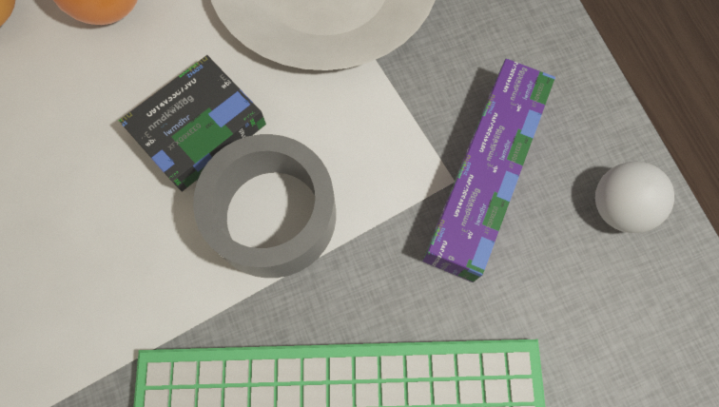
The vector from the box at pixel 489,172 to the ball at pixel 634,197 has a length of 109 millimetres.
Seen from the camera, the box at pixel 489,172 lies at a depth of 431 millimetres.
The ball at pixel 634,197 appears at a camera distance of 410 millimetres.
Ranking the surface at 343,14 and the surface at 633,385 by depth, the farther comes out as the surface at 343,14.
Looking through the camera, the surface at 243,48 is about 505 millimetres away.
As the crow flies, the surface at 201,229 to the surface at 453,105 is 241 millimetres.
